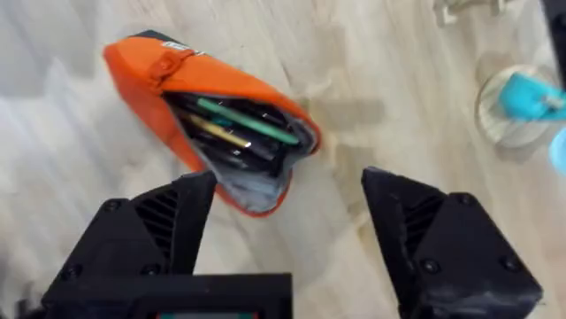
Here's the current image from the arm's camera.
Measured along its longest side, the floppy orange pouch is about 0.22 metres.
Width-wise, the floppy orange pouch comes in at 0.10 metres.
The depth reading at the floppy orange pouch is 0.35 metres.
